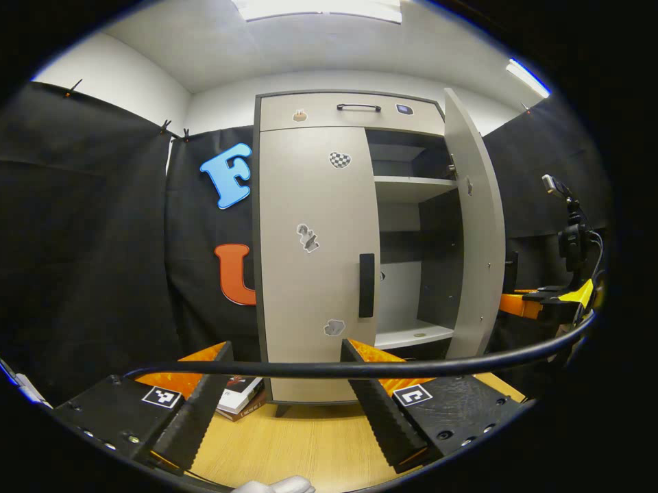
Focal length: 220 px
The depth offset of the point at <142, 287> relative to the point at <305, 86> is -71 cm.
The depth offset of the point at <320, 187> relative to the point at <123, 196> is -8 cm.
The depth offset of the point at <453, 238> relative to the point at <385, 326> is -16 cm.
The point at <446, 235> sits 56 cm from the camera.
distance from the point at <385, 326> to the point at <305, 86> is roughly 188 cm
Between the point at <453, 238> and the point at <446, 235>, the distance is 4 cm.
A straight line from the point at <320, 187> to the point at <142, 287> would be 77 cm long.
